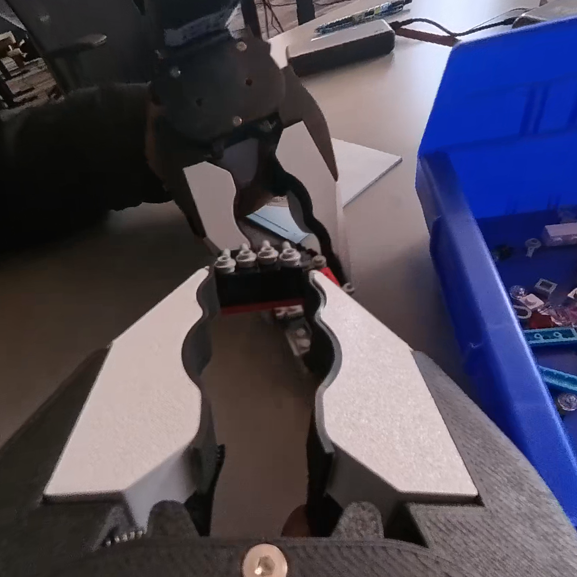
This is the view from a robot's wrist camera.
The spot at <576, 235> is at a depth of 223 mm.
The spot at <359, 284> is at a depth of 242 mm.
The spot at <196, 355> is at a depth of 99 mm.
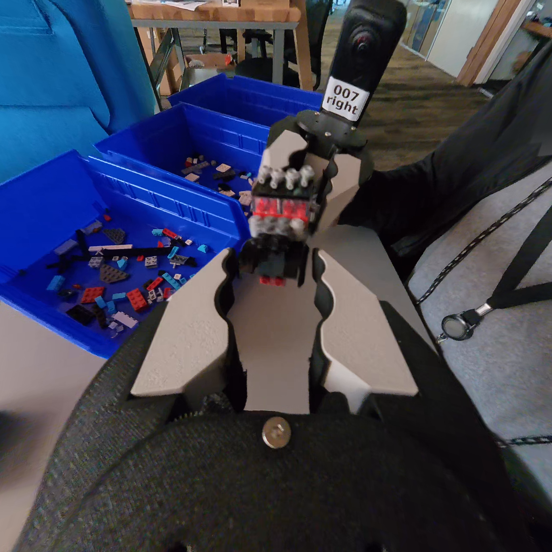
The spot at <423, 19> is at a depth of 3963 mm.
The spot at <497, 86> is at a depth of 3215 mm.
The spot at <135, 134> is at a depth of 415 mm.
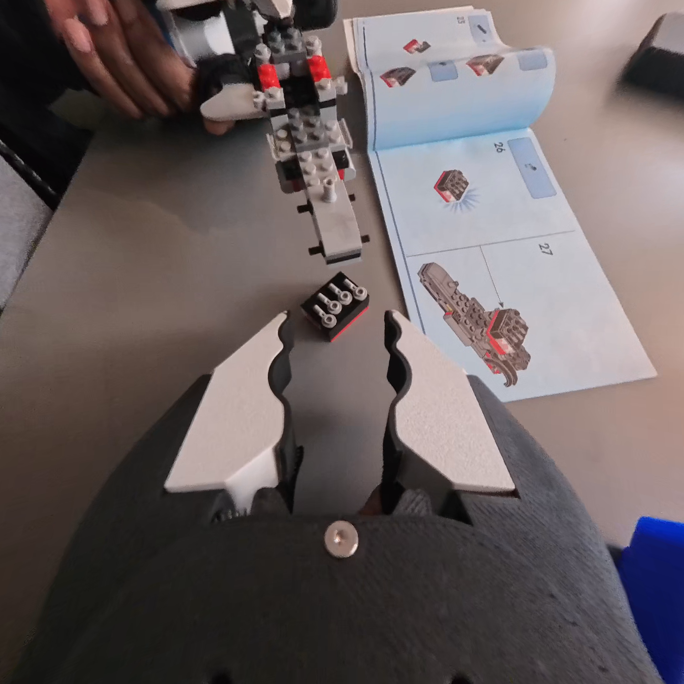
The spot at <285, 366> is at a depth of 107 mm.
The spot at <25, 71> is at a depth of 222 mm.
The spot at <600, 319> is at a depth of 170 mm.
